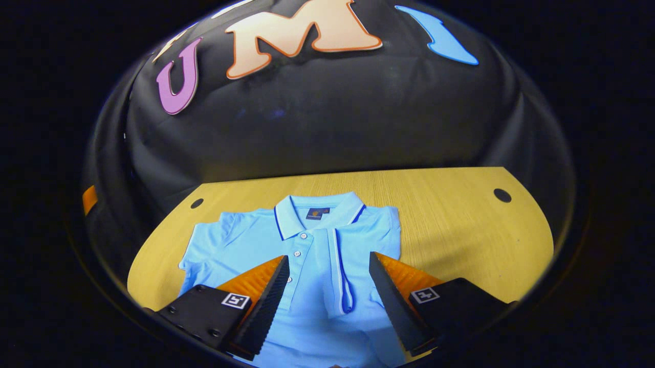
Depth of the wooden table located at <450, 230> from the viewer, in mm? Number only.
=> 205
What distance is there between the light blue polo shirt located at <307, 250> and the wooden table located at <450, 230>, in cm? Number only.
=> 23.5
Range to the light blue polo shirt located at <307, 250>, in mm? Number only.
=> 228
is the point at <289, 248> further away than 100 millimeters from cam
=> yep
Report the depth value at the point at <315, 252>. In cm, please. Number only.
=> 22.0
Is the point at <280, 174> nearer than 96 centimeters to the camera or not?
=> yep
